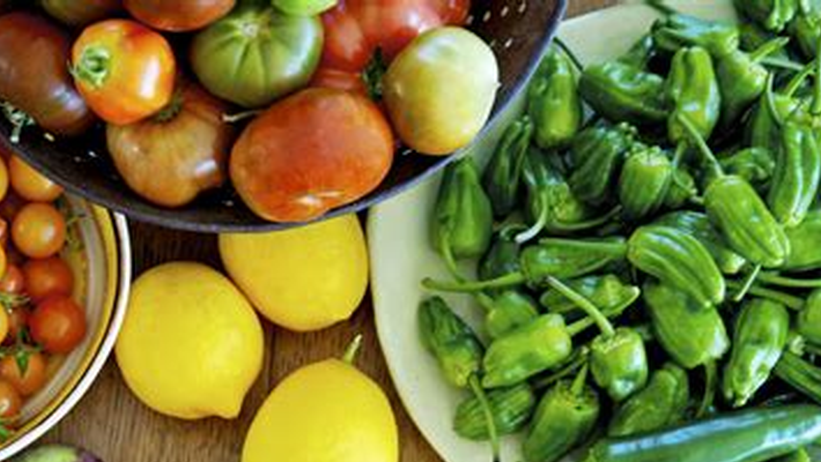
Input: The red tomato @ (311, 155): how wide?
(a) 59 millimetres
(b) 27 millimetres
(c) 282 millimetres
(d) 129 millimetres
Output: a
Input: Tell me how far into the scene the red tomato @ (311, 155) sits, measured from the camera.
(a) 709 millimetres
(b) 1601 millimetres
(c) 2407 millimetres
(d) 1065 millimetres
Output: a
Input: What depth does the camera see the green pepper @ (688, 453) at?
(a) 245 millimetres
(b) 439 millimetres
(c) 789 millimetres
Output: c
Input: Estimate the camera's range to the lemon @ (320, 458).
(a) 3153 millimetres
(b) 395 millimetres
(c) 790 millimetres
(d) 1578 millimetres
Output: c
